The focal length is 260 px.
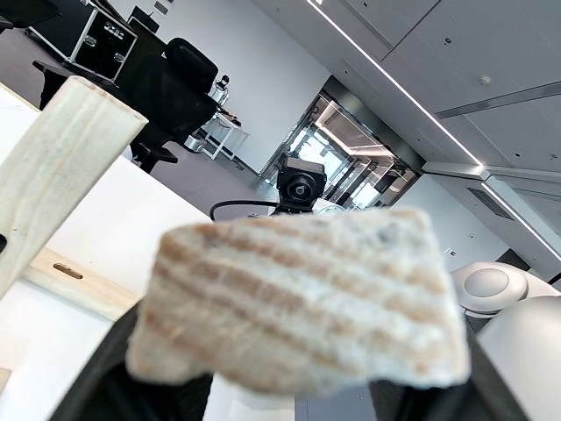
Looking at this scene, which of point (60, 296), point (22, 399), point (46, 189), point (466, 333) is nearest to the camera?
point (466, 333)

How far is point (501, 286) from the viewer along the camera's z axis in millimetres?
292

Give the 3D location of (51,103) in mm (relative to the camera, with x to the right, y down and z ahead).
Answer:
(-101, -54, 113)

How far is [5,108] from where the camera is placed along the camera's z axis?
1.631 feet

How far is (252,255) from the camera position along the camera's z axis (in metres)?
0.061

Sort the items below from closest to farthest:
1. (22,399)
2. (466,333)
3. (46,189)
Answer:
(466,333)
(46,189)
(22,399)

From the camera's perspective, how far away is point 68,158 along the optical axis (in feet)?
0.394

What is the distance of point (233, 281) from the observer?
0.060 metres

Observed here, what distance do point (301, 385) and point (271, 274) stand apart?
23 mm

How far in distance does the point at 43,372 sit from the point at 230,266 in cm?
28.6

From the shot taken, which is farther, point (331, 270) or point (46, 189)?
point (46, 189)

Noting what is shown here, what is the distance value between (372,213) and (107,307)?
1.171 ft

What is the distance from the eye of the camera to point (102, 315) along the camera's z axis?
0.307 meters

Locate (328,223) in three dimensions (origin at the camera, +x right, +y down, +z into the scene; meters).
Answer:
(0.010, -0.001, 0.062)

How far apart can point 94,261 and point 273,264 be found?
1.297ft

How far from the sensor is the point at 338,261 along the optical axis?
0.061 metres

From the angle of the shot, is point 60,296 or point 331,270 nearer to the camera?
point 331,270

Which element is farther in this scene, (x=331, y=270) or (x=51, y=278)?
(x=51, y=278)

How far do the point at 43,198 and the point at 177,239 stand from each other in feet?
0.352

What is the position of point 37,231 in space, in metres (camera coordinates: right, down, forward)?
(-0.117, 0.001, 0.124)

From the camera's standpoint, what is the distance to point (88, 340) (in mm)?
276

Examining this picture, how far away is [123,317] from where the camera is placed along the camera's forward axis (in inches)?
2.35

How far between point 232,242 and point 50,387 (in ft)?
0.923
